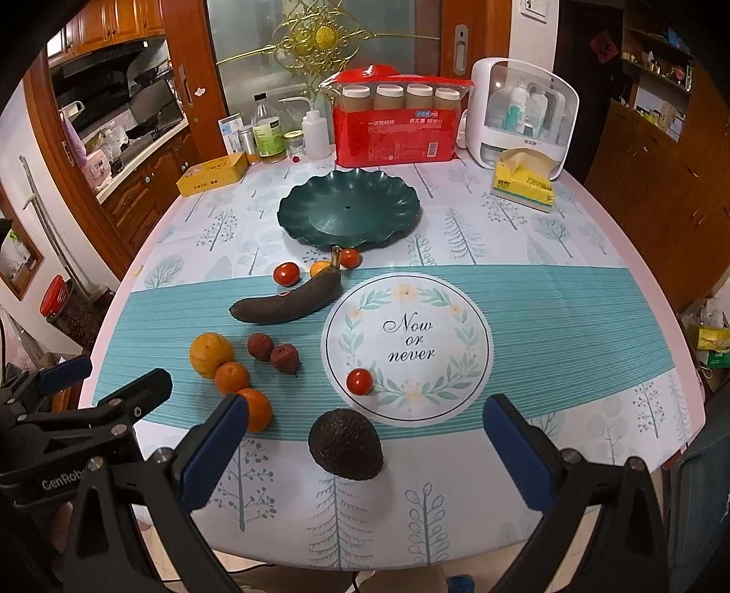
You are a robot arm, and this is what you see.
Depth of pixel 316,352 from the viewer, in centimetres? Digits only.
31.2
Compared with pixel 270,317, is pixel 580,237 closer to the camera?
no
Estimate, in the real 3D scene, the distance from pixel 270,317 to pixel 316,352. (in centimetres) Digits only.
7.0
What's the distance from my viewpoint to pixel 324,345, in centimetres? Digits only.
31.7
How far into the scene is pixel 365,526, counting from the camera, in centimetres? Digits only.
20.3
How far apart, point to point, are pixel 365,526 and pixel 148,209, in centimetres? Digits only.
175.0
